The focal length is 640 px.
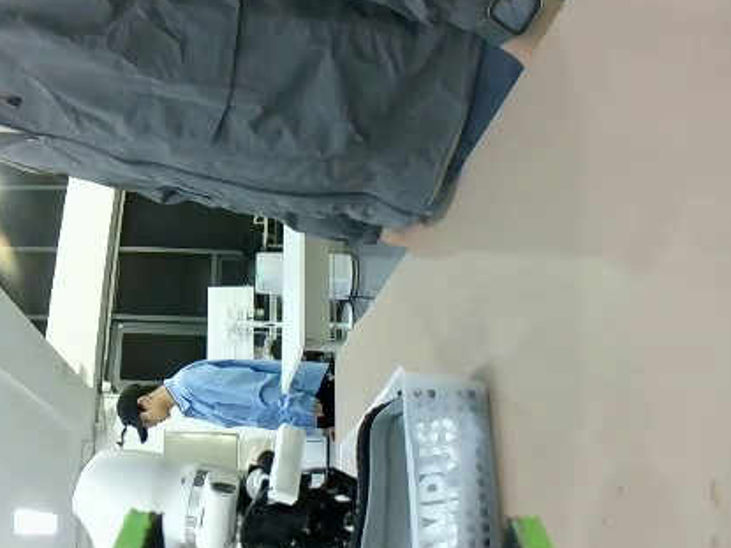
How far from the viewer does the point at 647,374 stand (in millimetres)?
305

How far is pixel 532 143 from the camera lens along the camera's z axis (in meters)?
0.449

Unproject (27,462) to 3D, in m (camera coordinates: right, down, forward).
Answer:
(-2.319, 1.277, 3.804)

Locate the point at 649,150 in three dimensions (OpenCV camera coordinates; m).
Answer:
(0.151, -0.067, 0.312)

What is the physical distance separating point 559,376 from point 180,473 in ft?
1.285

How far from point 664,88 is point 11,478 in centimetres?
428.1

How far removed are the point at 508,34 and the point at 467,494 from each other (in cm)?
36.2

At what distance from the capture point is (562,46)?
0.399m

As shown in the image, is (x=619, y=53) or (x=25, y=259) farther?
(x=25, y=259)

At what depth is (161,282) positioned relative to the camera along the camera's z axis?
5.656 m

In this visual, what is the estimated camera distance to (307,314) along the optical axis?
6.230 feet

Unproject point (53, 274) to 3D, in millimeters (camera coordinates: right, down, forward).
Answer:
(-2873, -42, 5400)

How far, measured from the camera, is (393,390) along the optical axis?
1.724 ft

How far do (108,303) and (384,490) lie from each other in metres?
5.583

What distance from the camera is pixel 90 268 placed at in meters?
5.501

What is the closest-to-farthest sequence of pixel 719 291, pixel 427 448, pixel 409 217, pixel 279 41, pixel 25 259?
pixel 719 291 < pixel 427 448 < pixel 279 41 < pixel 409 217 < pixel 25 259

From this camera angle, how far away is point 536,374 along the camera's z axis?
42.9 centimetres

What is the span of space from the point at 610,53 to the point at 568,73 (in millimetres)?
50

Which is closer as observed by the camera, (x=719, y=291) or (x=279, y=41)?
(x=719, y=291)

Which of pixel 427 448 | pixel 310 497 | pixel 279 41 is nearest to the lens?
pixel 427 448

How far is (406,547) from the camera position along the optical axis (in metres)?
0.465

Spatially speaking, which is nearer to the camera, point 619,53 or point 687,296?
point 687,296

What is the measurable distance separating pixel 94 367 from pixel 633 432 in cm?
564.3
